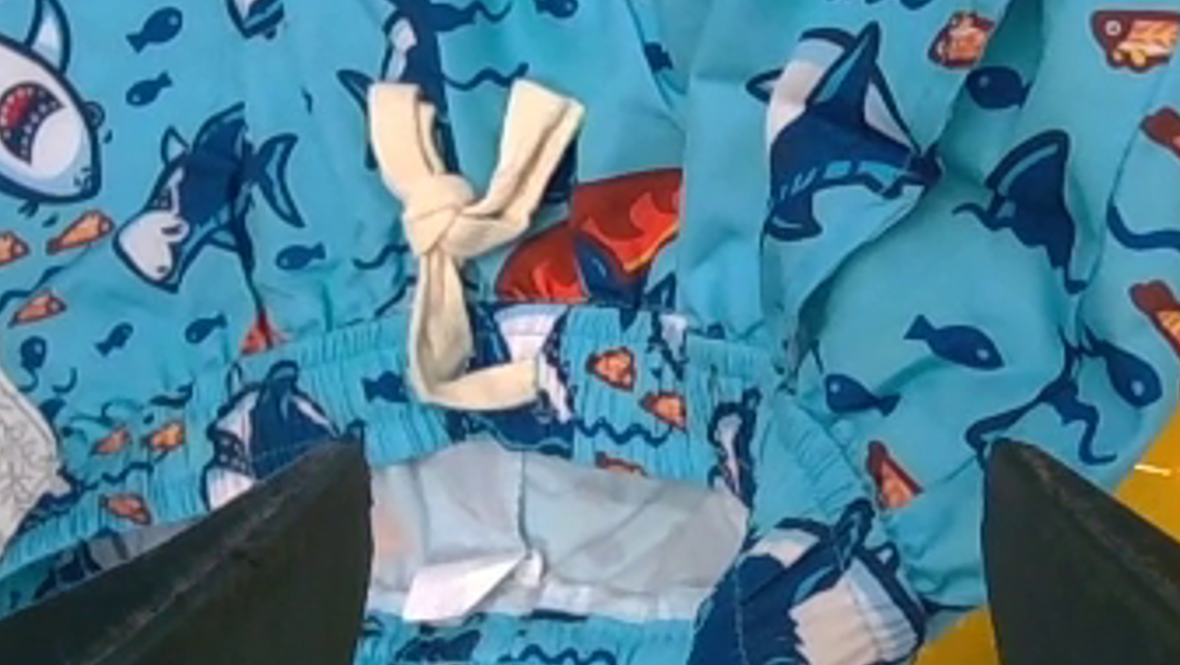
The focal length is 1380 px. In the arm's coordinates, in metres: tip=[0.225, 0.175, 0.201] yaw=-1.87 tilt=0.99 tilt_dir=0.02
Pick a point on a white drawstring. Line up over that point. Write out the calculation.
White drawstring: at (449, 222)
Spot straight below the gripper: (912, 434)
Offset right in the image ≈ -0.136 m
Offset up in the image ≈ 0.046 m
Image right, in the arm's axes = (cos(yaw), sin(yaw)) = (cos(-1.87), sin(-1.87)) = (-0.295, -0.956)
Image up, in the arm's axes = (-sin(yaw), cos(yaw)) = (0.956, -0.295)
Move = offset right × image right + offset up × image up = -0.136 × (-0.295, -0.956) + 0.046 × (0.956, -0.295) = (0.084, 0.116) m
New position = tip + move = (0.225, 0.175) + (0.084, 0.116) = (0.309, 0.291) m
Length of the move = √(0.084² + 0.116²) = 0.143 m
Already lined up (within 0.02 m)? 0.143 ≥ 0.02, so no
